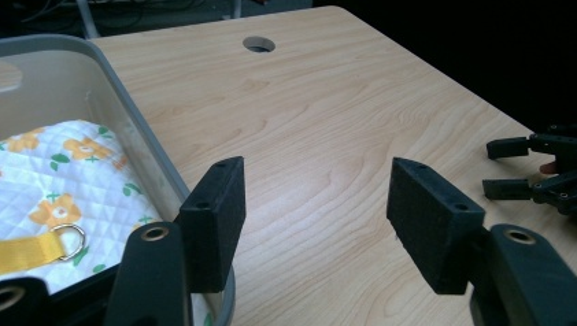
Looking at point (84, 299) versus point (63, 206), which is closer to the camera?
point (84, 299)

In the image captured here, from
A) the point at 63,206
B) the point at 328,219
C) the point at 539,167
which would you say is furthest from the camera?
the point at 539,167

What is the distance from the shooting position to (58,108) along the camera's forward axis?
26.0 centimetres

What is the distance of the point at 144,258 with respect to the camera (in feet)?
0.20

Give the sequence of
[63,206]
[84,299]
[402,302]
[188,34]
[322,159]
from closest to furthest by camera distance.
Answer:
[84,299] → [63,206] → [402,302] → [322,159] → [188,34]

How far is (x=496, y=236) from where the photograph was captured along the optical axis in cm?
6.4

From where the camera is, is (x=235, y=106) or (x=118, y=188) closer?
(x=118, y=188)

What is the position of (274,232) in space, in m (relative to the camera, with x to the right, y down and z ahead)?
(-0.012, 0.059, 0.253)

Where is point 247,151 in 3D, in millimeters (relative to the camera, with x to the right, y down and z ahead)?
(-42, -12, 306)

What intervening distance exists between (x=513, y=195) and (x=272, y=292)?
260 mm

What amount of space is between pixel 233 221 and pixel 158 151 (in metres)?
0.11

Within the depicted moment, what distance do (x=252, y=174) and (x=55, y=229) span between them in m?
0.16

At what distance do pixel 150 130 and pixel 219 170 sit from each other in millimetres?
115

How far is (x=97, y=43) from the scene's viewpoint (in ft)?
1.24

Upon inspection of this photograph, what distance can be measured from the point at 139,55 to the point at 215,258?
0.39m

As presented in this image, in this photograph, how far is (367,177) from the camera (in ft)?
1.02

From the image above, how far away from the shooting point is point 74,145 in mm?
218

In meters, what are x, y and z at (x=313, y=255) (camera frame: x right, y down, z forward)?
(0.020, 0.077, 0.246)

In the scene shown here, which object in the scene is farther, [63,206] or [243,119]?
[243,119]

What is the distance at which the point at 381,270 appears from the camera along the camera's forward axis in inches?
9.73

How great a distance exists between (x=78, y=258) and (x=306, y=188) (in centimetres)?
18.6

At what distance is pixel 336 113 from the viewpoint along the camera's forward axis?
0.37 m

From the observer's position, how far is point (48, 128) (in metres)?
0.22
